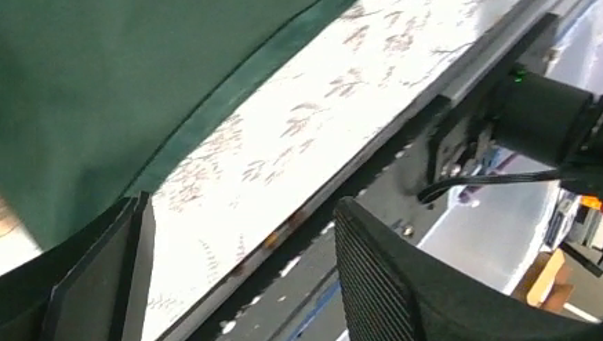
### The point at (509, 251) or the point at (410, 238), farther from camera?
The point at (509, 251) is further away.

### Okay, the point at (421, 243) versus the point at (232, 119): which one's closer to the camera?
I'd say the point at (232, 119).

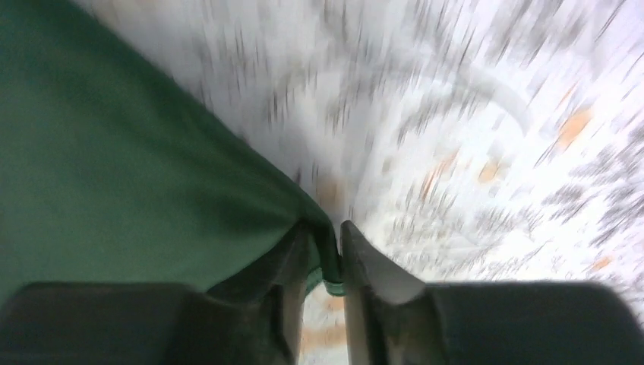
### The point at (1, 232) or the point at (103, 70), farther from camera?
The point at (1, 232) is further away.

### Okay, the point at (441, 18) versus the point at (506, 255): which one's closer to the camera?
I'd say the point at (441, 18).

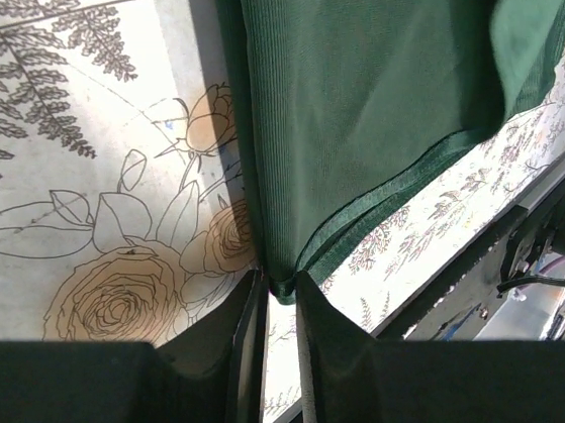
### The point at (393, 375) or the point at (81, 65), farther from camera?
The point at (81, 65) is further away.

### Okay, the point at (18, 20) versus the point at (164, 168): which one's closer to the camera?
I'd say the point at (18, 20).

